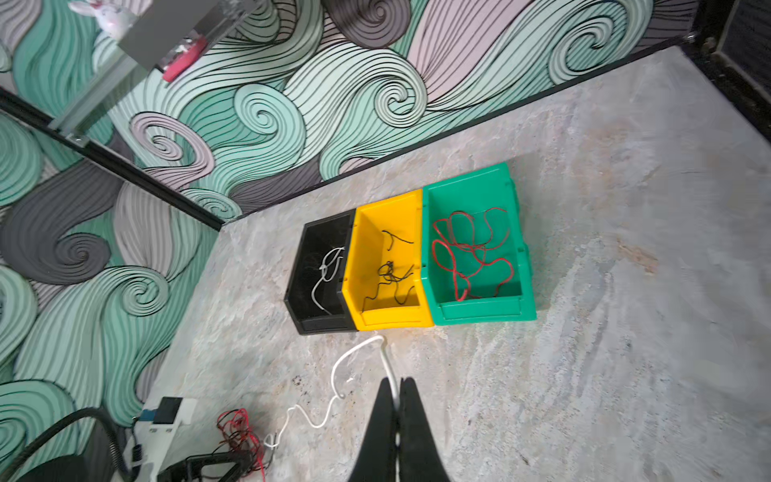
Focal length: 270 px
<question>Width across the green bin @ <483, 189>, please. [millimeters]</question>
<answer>roughly 118 millimeters</answer>
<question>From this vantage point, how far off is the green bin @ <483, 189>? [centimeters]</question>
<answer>Close to 38.6 centimeters.</answer>
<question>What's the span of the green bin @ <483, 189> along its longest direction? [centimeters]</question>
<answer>About 18.3 centimeters, I think.</answer>
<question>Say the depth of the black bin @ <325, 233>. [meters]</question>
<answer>Roughly 0.516 meters.</answer>
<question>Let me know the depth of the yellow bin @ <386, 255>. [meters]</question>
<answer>0.479 meters, roughly.</answer>
